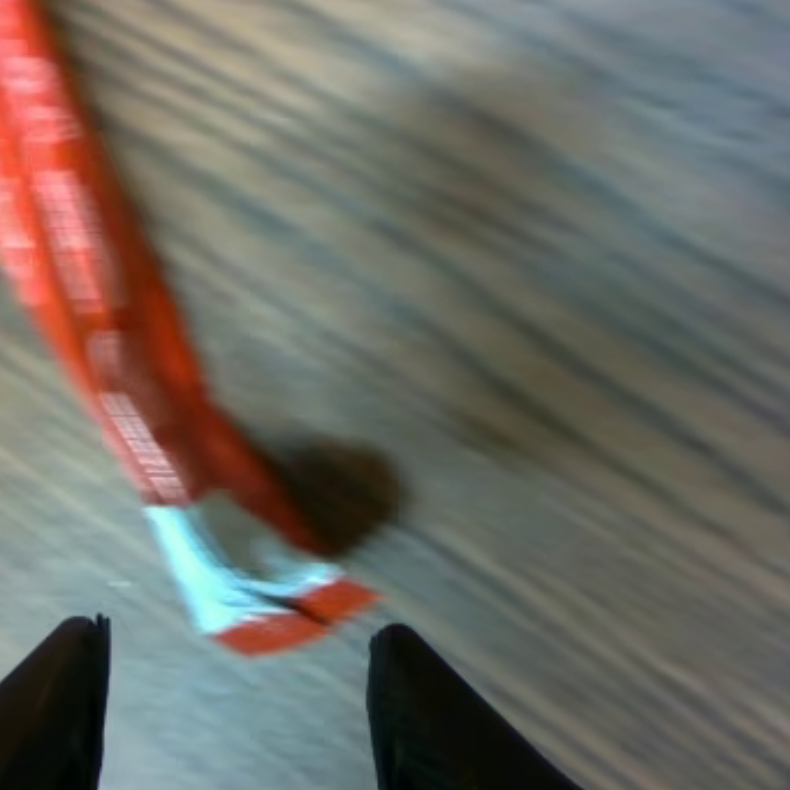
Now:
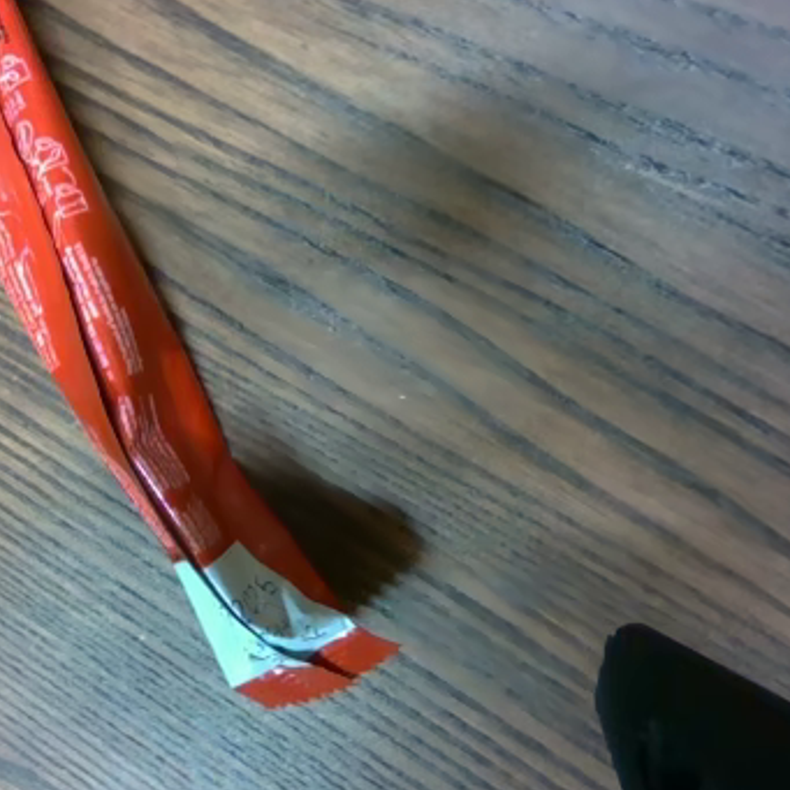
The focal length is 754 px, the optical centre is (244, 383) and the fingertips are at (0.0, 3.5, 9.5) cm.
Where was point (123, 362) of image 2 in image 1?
[104, 296]
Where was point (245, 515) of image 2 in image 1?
[226, 459]
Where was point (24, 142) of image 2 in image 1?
out of view
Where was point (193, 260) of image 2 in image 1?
[180, 195]
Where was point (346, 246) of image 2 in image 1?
[339, 183]
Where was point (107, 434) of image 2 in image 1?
[80, 373]
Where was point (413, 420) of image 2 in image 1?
[405, 367]
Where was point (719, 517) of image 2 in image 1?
[709, 474]
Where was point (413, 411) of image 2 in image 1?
[405, 357]
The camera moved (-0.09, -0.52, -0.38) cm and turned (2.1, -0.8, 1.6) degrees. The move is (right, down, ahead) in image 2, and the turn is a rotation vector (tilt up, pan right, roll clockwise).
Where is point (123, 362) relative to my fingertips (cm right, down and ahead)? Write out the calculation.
In image 1: (104, 296)
Lens distortion: small
With the camera's turn undone = (104, 296) rotated by (-2.1, 0.8, -1.6) degrees = (113, 328)
Shift in y = 328 - 362 = -34 px
Pixels from centre = 328 - 383 = -55 px
Depth = (focal length * move down - pixels from centre * move ahead) / shift = (754 * (-0.52) - (-55) * (-0.38)) / (-34) = (-392.08 - 20.9) / (-34) = -412.98 / (-34) = 12.1 cm
Right of the camera = (x - centre x) * depth / focal length = (123 - 244) * 12.1 / 754 = -1.9 cm
Down from the camera = (y - centre y) * depth / focal length = (362 - 383) * 12.1 / 754 = -0.3 cm
From the fingertips = (right, down, depth) - fingertips = (-1.9, -0.3, 12.1) - (0.0, 3.5, 9.5) = (-1.9, -3.8, 2.6) cm
Between the fingers? no
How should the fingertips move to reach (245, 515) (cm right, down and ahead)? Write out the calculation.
In image 1: (226, 459)
Lens distortion: small
With the camera's turn undone = (226, 459) rotated by (-2.1, 0.8, -1.6) degrees = (239, 487)
Shift in y = 487 - 515 = -28 px
Pixels from centre = 487 - 383 = 104 px
Depth = (focal length * move down - pixels from centre * move ahead) / shift = (754 * (-0.52) - 104 * (-0.38)) / (-28) = (-392.08 - (-39.52)) / (-28) = -352.56 / (-28) = 12.6 cm
Right of the camera = (x - centre x) * depth / focal length = (245 - 244) * 12.6 / 754 = 0.0 cm
Down from the camera = (y - centre y) * depth / focal length = (515 - 383) * 12.6 / 754 = 2.2 cm
From the fingertips = (right, down, depth) - fingertips = (0.0, 2.2, 12.6) - (0.0, 3.5, 9.5) = (0.0, -1.3, 3.1) cm
Between the fingers? no
